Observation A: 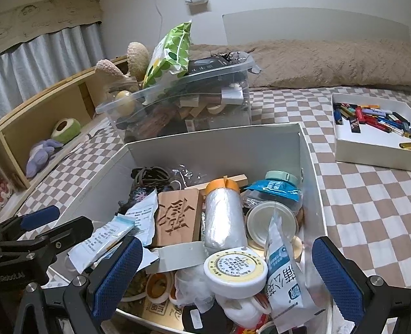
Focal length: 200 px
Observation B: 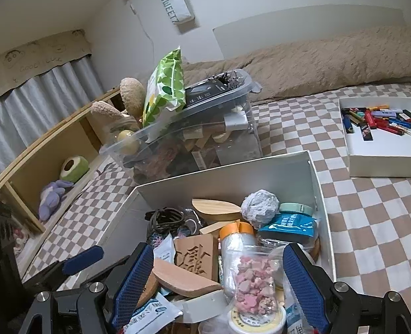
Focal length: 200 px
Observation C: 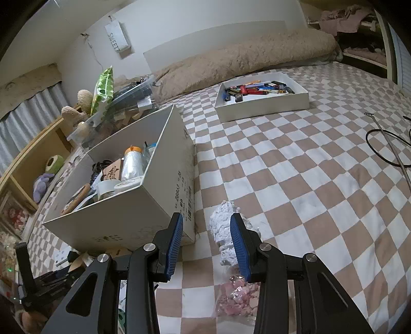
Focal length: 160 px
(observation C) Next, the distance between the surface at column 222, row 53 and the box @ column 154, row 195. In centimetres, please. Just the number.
95.0
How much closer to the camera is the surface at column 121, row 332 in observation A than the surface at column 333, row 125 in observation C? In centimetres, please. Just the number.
10.1
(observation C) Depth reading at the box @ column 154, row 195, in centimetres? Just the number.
13.9
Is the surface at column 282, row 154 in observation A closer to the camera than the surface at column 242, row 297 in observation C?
No.
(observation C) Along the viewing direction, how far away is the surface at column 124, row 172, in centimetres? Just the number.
24.0
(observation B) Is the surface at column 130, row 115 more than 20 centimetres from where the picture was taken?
Yes.
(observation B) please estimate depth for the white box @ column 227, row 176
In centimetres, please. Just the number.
30.2
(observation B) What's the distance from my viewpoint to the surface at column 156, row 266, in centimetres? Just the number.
21.1
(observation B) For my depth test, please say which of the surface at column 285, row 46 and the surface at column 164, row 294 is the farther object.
surface at column 285, row 46
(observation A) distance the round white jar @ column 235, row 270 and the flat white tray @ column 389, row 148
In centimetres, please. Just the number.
35.0
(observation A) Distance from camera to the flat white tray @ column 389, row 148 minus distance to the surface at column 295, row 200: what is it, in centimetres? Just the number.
4.2
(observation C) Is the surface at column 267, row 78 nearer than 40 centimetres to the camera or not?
No.
